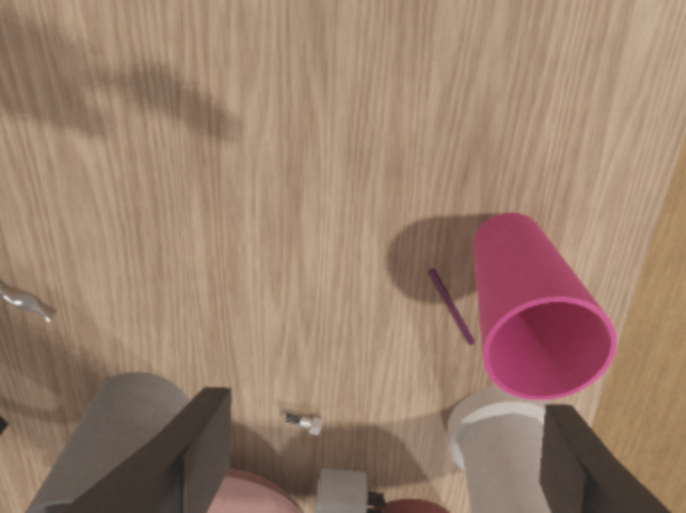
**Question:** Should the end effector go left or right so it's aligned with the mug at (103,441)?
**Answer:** The side of the gripper that the mug at (103,441) is on is the left.

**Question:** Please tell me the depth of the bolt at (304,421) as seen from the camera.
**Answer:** The z-distance from the camera to the bolt at (304,421) is 43.9 cm.

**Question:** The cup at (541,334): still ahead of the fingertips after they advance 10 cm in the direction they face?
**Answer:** Yes.

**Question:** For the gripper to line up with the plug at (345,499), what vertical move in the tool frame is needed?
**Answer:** The vertical component of the plug at (345,499)'s offset from the gripper axis, in the wrist image, is 23.5 cm down.

